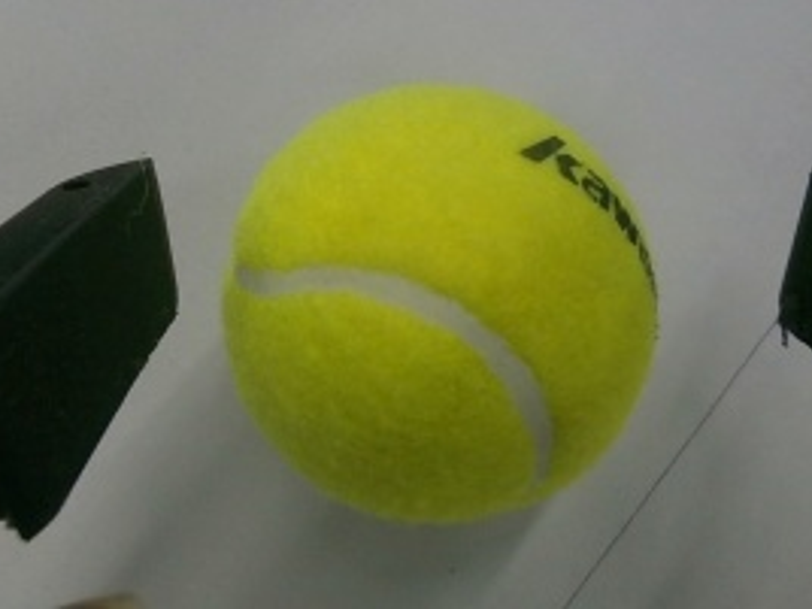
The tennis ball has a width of 2.2 inches.
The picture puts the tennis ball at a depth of 2.9 inches.
